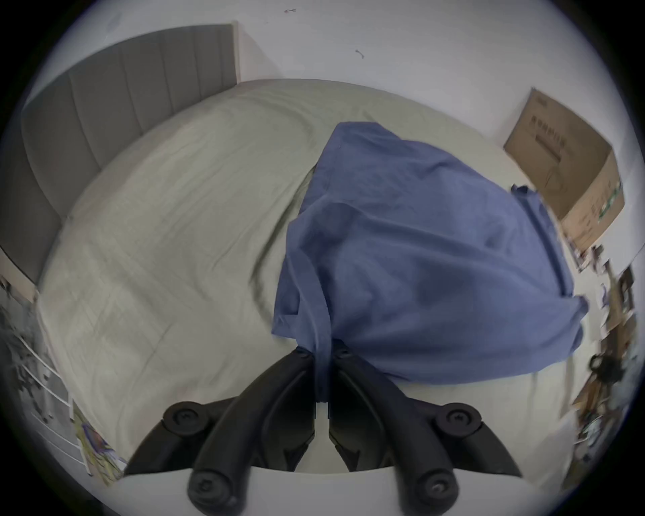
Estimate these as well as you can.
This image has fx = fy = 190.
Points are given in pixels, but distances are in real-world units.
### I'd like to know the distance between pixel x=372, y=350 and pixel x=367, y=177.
7.1 inches

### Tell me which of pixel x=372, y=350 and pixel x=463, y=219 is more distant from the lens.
Pixel x=463, y=219

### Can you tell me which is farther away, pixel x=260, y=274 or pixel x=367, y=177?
Pixel x=367, y=177

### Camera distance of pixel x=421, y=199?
7.7 inches

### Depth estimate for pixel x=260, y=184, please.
7.2 inches

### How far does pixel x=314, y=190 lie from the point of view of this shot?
7.2 inches

